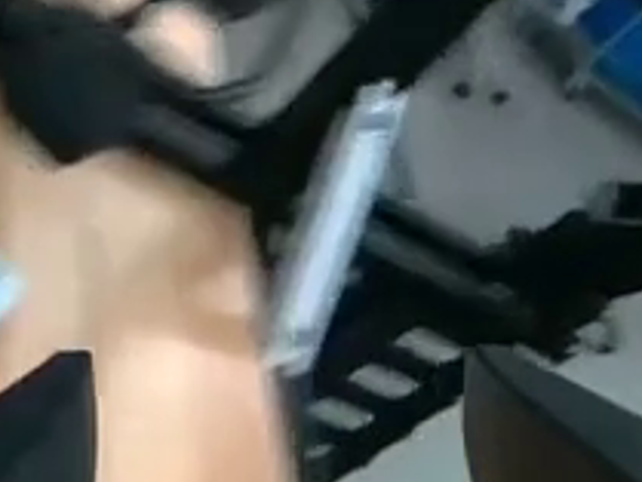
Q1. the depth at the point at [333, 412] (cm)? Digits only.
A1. 69.5

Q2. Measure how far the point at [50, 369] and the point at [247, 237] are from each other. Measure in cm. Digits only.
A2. 45.4

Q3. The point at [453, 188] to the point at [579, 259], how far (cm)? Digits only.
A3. 266.2

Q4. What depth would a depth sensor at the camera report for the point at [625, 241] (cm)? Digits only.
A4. 64.5

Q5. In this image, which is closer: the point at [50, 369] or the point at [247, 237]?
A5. point at [50, 369]

